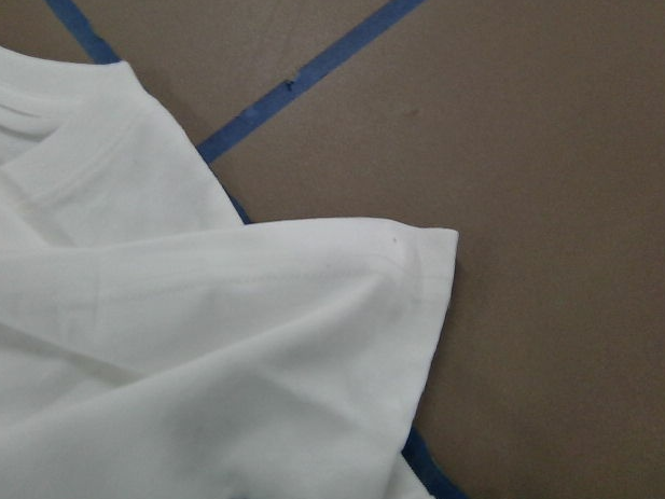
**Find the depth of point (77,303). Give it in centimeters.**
I'd estimate 17.6 cm.

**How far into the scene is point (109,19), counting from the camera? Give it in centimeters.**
Somewhere near 22.5 cm.

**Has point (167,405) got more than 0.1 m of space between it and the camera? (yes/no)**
yes

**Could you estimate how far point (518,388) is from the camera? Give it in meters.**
Estimated at 0.161 m.

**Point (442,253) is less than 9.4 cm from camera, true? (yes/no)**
no

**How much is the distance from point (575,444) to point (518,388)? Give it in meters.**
About 0.023 m.

